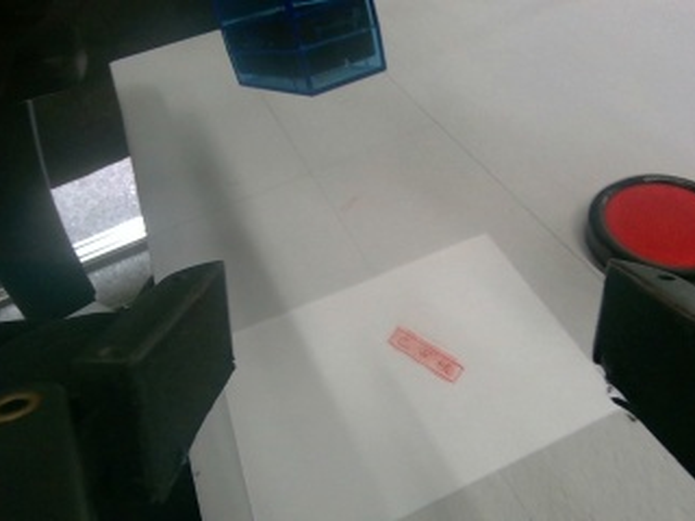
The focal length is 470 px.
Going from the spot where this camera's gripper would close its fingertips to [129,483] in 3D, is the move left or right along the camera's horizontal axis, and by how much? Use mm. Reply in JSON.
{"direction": "left", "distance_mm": 47}

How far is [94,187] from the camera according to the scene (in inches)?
55.06

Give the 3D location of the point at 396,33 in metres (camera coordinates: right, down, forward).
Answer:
(0.042, -0.194, 0.399)

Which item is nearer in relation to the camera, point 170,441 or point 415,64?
point 170,441

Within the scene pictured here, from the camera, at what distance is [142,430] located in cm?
7.0

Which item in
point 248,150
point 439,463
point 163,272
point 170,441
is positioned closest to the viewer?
point 170,441

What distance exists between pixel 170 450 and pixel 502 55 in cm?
36.5

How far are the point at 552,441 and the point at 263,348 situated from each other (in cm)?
13.0

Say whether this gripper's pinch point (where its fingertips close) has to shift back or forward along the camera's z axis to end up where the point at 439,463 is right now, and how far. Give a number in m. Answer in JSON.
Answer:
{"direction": "forward", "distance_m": 0.067}

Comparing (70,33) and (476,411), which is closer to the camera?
(476,411)

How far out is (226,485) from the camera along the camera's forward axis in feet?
0.617

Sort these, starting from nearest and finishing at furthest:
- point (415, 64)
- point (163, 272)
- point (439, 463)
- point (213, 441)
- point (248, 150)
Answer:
point (439, 463)
point (213, 441)
point (163, 272)
point (248, 150)
point (415, 64)

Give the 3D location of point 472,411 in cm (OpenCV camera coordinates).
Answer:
(5.1, 6.1, 18.9)

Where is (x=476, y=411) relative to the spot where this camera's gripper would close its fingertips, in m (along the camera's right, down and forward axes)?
(0.038, 0.055, 0.077)

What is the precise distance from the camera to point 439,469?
0.582 feet

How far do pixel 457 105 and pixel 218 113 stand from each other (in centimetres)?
17.8

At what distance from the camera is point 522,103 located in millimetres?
313

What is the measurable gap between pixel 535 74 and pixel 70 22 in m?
0.332

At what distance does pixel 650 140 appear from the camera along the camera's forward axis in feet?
0.886

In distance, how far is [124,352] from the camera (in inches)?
2.72

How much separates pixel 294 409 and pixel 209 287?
124 millimetres

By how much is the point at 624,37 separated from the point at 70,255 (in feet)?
1.609

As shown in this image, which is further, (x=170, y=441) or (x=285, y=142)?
(x=285, y=142)

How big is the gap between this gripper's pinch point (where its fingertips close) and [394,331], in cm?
11.0

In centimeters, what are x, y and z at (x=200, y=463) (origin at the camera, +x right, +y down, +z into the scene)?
(-6.0, 8.3, 19.5)

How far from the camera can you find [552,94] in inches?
12.34

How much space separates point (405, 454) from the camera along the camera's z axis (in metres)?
0.183
